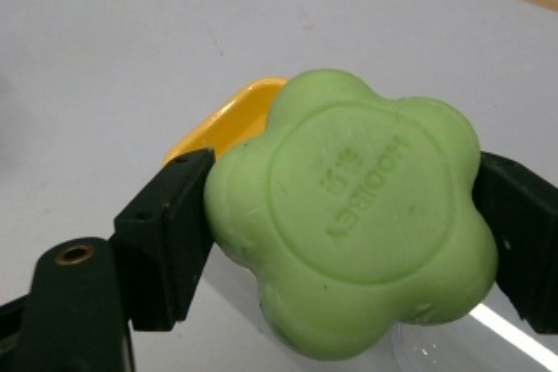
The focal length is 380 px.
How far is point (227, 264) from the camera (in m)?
0.196
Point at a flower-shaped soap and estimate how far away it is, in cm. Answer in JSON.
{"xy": [341, 213], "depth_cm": 7.0}
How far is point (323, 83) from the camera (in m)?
0.080
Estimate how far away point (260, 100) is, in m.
0.219
